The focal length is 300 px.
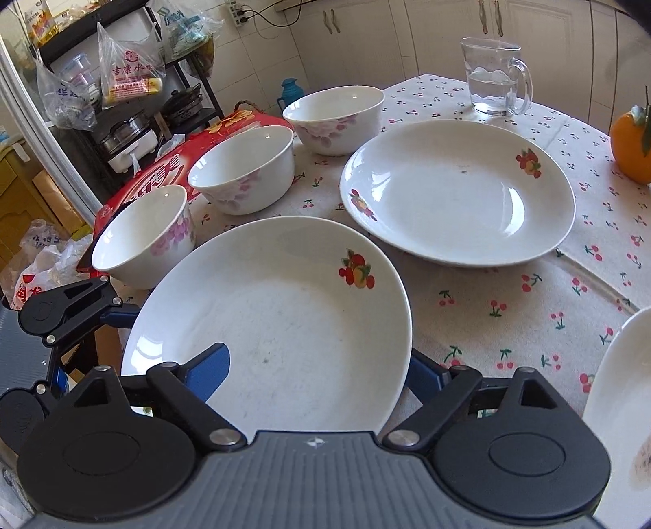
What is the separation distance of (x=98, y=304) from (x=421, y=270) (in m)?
0.232

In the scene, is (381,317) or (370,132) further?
(370,132)

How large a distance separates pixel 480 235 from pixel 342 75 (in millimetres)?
1631

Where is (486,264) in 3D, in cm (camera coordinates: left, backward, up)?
(-9.1, -14.3, 0.8)

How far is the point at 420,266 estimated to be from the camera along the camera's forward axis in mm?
194

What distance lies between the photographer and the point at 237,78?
1.397 meters

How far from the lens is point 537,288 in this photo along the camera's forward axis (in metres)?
0.157

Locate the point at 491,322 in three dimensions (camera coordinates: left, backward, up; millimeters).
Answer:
(-104, -156, -25)

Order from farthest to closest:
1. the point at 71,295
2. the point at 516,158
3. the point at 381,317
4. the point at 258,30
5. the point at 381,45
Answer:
the point at 258,30 > the point at 381,45 > the point at 516,158 > the point at 71,295 > the point at 381,317

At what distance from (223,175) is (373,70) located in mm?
1363

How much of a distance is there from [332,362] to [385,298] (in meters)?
0.048

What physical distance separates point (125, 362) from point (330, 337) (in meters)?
0.136

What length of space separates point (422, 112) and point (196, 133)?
1370mm

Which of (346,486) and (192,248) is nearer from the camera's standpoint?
(346,486)

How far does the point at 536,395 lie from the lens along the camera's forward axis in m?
0.069

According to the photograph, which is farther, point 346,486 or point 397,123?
point 397,123

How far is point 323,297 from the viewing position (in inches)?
7.52

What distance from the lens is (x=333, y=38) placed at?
1215mm

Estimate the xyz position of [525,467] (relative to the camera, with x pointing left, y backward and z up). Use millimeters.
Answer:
(-41, -39, -36)

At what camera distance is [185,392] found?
7.3 centimetres

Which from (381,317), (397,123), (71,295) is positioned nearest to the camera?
(381,317)

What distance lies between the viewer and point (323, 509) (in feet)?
0.126

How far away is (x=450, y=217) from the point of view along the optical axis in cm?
21.3
